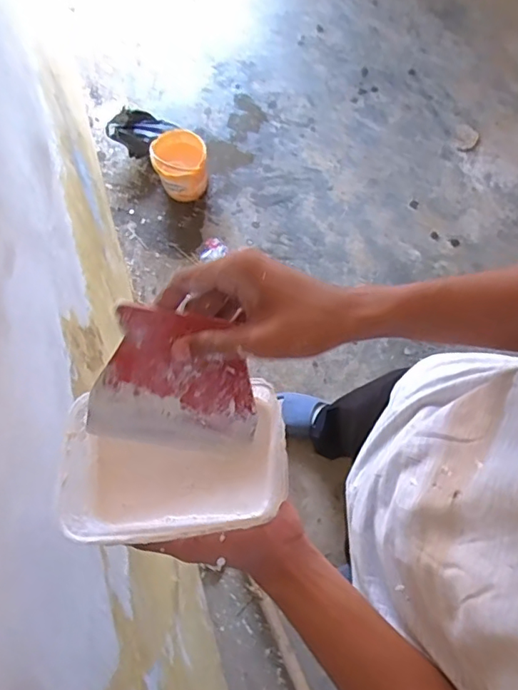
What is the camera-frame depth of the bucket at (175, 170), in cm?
161.2
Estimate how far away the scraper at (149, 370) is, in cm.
38.2
